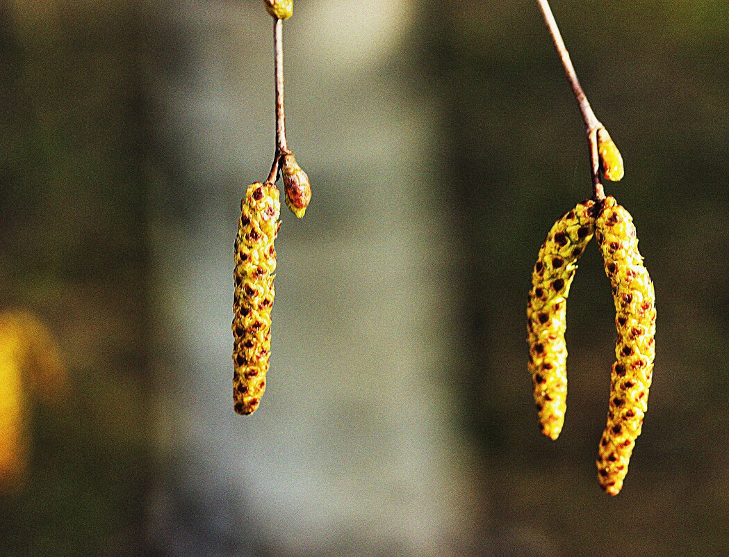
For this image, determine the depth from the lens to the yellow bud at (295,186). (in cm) 12.1 cm
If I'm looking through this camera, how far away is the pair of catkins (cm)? 12.5 cm
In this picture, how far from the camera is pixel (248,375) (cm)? 12.7 cm
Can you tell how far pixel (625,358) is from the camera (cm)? 12.6 cm
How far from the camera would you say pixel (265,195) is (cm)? 12.5 cm
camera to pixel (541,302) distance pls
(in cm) 13.3 cm
